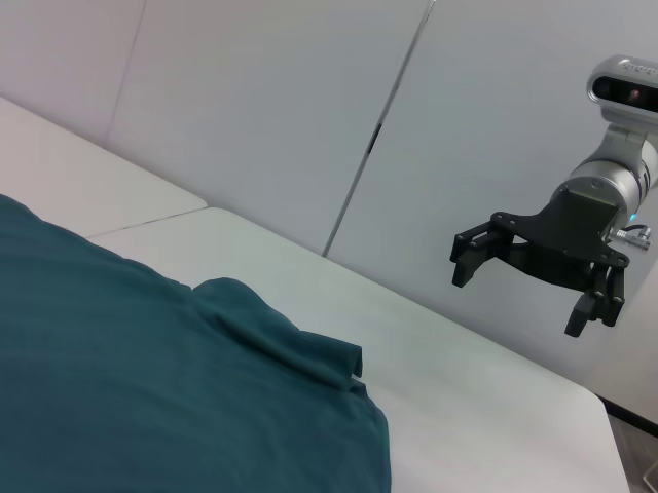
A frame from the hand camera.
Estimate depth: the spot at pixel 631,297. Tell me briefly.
I'd say 31.6 inches.
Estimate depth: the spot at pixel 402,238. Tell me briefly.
I'd say 33.6 inches.
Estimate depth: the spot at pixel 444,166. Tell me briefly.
I'd say 32.1 inches.
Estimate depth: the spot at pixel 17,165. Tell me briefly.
I'd say 29.9 inches.
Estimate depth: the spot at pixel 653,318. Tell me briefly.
I'd say 92.4 inches.
